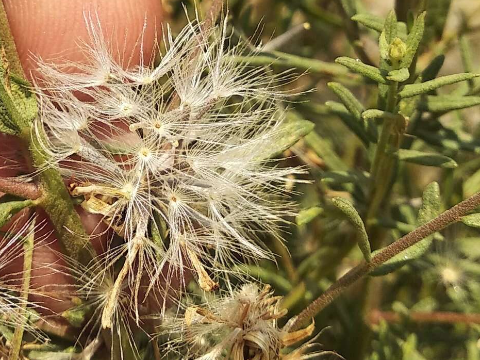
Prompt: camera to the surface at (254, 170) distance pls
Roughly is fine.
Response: About 11cm.

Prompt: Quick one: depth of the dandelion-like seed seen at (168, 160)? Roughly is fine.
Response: About 11cm.

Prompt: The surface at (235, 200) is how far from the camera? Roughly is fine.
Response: About 11cm.

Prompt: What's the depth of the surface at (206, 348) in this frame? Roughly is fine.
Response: About 10cm.

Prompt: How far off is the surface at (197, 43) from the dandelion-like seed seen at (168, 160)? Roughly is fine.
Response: About 1cm.

